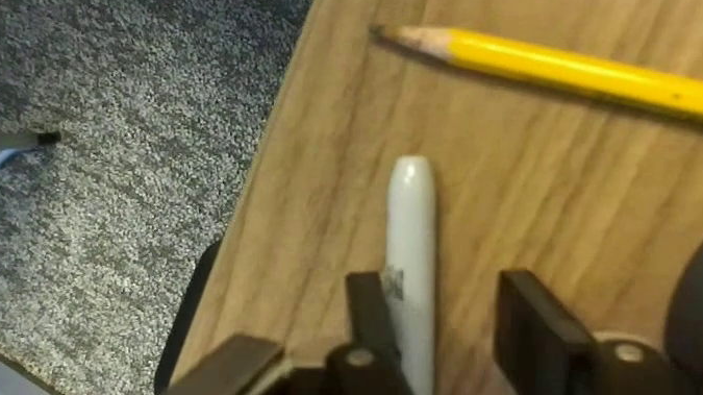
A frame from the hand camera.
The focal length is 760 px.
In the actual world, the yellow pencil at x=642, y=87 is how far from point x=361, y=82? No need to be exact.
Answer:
6cm
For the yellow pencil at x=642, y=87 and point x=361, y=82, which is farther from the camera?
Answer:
point x=361, y=82
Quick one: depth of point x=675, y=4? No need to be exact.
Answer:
16cm
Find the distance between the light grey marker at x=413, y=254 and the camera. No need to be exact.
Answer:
17cm
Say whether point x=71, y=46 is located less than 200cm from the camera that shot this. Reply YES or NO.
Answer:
YES
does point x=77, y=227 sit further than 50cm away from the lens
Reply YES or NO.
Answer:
YES
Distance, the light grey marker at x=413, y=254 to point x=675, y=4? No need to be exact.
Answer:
7cm
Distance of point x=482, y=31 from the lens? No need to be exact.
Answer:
17cm
